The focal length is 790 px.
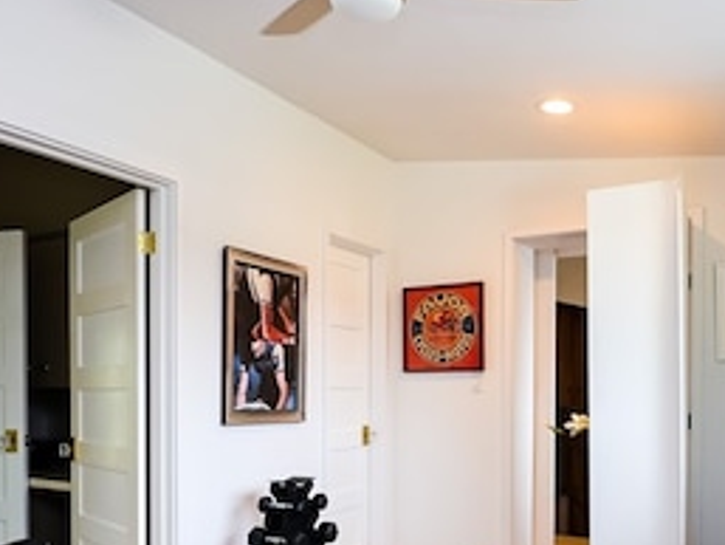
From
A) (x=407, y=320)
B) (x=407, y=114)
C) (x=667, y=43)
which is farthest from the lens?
(x=407, y=320)

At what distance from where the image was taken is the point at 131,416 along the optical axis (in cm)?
327

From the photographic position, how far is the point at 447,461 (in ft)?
15.1

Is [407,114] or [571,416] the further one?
[571,416]

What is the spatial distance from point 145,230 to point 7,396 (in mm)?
1413

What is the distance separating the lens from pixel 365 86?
11.9ft

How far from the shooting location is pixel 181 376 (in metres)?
3.22

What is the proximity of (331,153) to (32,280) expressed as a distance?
2.01 meters

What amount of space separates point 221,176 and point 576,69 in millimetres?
1510

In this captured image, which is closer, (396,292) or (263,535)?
(263,535)

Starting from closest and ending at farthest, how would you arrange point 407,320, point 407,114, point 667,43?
point 667,43 → point 407,114 → point 407,320

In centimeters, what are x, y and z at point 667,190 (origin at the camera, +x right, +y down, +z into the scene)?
(122, -30, 327)

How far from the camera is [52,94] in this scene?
275cm

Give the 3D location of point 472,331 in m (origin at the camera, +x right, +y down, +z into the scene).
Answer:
(0.64, 0.37, 4.61)

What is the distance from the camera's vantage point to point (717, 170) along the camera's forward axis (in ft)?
13.7

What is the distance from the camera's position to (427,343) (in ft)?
15.5

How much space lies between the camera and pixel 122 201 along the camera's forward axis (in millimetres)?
3405

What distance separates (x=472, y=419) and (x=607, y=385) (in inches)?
55.0

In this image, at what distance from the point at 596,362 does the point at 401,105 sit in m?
1.48

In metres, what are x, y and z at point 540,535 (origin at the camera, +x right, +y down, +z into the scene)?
(1.04, 1.55, 4.47)

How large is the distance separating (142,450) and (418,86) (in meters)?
1.93

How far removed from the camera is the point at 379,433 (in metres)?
4.68
